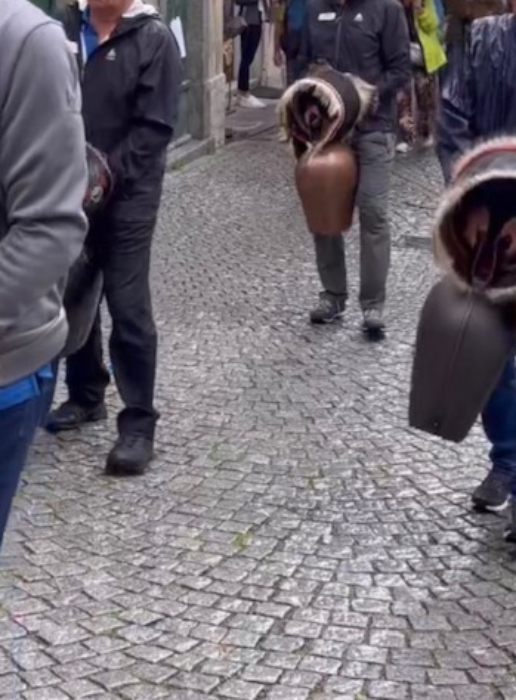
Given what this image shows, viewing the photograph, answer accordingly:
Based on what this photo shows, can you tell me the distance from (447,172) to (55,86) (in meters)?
2.82

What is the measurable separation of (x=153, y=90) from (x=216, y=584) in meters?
1.96

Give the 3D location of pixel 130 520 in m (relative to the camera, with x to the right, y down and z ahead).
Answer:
(-0.39, 0.52, 5.80)

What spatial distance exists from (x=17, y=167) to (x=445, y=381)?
7.83ft

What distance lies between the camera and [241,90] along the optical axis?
20.1 m

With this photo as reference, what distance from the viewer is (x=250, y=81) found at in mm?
21109

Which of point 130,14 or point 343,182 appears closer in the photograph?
point 130,14

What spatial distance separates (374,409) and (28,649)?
2806 millimetres

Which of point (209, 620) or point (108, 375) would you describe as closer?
point (209, 620)

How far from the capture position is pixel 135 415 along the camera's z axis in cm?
645

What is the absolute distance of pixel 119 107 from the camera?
6.47 meters

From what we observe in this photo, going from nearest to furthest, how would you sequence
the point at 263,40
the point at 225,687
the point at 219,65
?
the point at 225,687, the point at 219,65, the point at 263,40

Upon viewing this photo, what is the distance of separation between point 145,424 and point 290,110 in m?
2.26

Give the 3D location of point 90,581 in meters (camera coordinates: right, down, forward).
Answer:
(-0.46, 0.63, 5.21)

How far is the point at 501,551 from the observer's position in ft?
18.3

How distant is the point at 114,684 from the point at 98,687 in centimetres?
4

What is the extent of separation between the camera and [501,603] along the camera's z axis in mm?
5160

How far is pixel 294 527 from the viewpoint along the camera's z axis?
18.9 feet

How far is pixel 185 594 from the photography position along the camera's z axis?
513 centimetres

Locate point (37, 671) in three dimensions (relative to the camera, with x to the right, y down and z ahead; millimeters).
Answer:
(-526, 766, 4551)

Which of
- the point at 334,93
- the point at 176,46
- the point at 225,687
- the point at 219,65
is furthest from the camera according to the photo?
the point at 219,65

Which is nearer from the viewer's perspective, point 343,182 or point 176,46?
point 176,46

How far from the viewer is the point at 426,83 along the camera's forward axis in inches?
639
